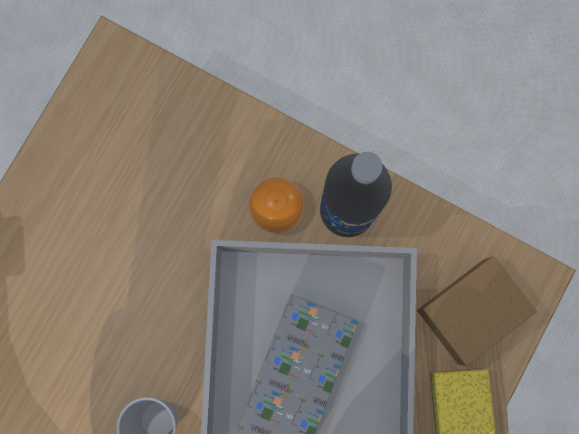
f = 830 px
Of the bottle at pixel column 355, row 193 and the box at pixel column 298, row 371, the one with the larger depth is the box.
Ranking point column 67, row 8 and point column 380, row 218 by depth, the farther comes out as point column 67, row 8.
In terms of distance to the camera, between point column 557, row 23 and point column 245, row 380 the larger belongs to point column 557, row 23.
From the look of it, point column 289, row 259 is 111.4 cm from the camera.
In the real scene, point column 380, row 218 and the box at pixel column 298, row 371 are separated by 23.5 cm, point to point.
The distance between the lens and point column 334, row 228 is 107.3 cm.
In the real scene, the bottle at pixel column 355, row 193 and point column 245, row 380 are separated by 33.8 cm, point to point.
Relative to the camera, point column 252, row 195 sits at a depth of 107.7 cm.
